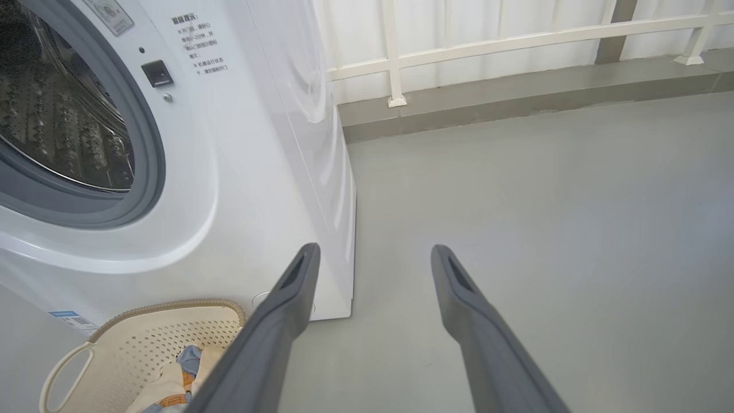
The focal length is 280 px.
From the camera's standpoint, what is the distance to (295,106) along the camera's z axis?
1.116 feet

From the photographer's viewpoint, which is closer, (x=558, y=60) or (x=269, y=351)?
(x=269, y=351)

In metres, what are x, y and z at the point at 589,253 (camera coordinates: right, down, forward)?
(0.426, 0.087, 0.537)

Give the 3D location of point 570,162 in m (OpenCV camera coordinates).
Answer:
(0.550, -0.124, 0.761)

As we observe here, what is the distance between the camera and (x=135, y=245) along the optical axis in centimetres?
39.8

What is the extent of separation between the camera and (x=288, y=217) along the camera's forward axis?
0.343m

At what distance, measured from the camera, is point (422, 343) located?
46.4 centimetres

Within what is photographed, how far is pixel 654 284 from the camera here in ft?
1.529

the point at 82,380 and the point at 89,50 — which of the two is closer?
the point at 89,50

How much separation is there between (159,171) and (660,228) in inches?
33.86

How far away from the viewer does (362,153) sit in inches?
39.43

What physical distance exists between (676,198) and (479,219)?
0.431 meters

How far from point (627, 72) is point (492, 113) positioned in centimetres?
51.0

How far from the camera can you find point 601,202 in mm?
628

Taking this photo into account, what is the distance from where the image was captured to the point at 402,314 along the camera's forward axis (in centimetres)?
51.1

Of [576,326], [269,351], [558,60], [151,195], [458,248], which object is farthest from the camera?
[558,60]

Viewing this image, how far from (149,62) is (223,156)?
0.331 ft

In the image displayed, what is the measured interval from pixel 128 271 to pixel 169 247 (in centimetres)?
8.2

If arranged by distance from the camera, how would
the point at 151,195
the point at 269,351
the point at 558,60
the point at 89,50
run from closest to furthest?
the point at 269,351
the point at 89,50
the point at 151,195
the point at 558,60

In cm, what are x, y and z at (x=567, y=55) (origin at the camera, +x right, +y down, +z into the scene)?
(77.0, -58.4, 106.0)

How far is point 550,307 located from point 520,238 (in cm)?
16.1

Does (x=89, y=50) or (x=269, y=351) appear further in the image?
(x=89, y=50)

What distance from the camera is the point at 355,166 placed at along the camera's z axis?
0.939 metres
